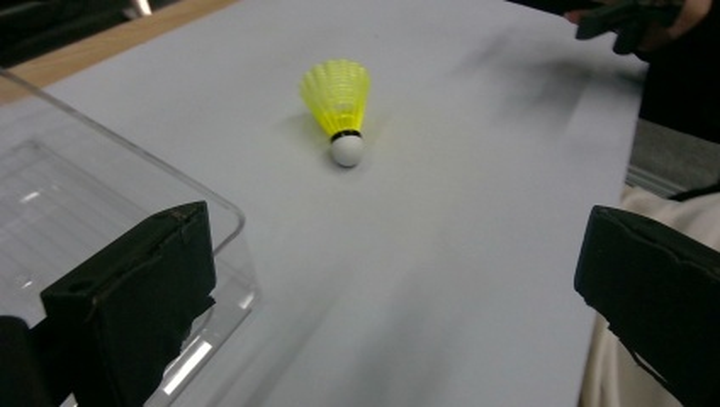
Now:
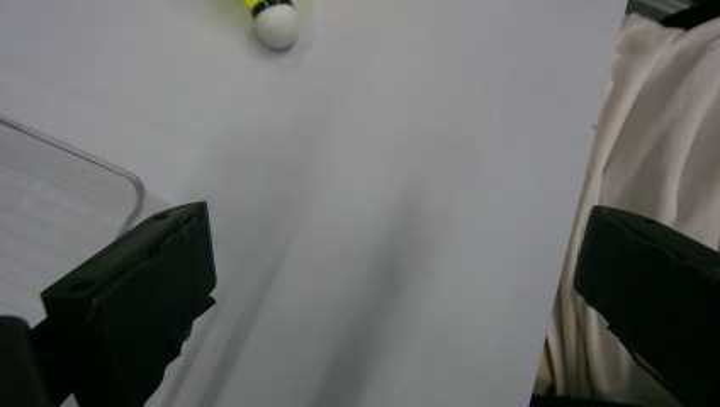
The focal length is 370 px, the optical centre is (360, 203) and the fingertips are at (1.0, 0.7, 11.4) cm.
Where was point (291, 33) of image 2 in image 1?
[356, 156]
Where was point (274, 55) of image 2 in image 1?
[341, 170]
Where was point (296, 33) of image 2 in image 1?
[360, 157]
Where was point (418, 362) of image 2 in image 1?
out of view
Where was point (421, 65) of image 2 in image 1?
[455, 193]
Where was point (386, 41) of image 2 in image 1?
[428, 173]
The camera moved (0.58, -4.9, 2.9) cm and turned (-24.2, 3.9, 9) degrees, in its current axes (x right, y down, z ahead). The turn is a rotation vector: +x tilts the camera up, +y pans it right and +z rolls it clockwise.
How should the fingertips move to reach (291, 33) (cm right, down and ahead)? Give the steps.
In image 1: (356, 156)
Lens distortion: small
Without the rotation = (356, 156) rotated by (24.2, -3.9, -9) degrees = (305, -19)
Disparity in y = -19 - 33 = -52 px
Pixels from centre = -19 - 203 = -222 px
Depth = (focal length * move down - pixels from centre * move ahead) / disparity = (370 * (-4.9) - (-222) * 2.9) / (-52) = (-1813 - (-643.8)) / (-52) = -1169.2 / (-52) = 22.5 cm
Right of the camera: about -4.2 cm
Down from the camera: about -10.5 cm
From the fingertips = (right, down, depth) - fingertips = (-4.2, -10.5, 22.5) - (1.0, 0.7, 11.4) = (-5.2, -11.2, 11.1) cm
Between the fingers? no
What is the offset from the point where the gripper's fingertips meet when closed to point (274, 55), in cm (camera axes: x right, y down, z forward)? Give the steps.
In image 1: (341, 170)
Lens distortion: small
Without the rotation = (341, 170) rotated by (24.2, -3.9, -9) degrees = (292, 2)
Disparity in y = 2 - 55 = -53 px
Pixels from centre = 2 - 203 = -201 px
Depth = (focal length * move down - pixels from centre * move ahead) / disparity = (370 * (-4.9) - (-201) * 2.9) / (-53) = (-1813 - (-582.9)) / (-53) = -1230.1 / (-53) = 23.2 cm
Right of the camera = (x - centre x) * depth / focal length = (274 - 360) * 23.2 / 370 = -5.4 cm
Down from the camera = (y - centre y) * depth / focal length = (55 - 203) * 23.2 / 370 = -9.3 cm
From the fingertips = (right, down, depth) - fingertips = (-5.4, -9.3, 23.2) - (1.0, 0.7, 11.4) = (-6.4, -10.0, 11.8) cm
Between the fingers? no
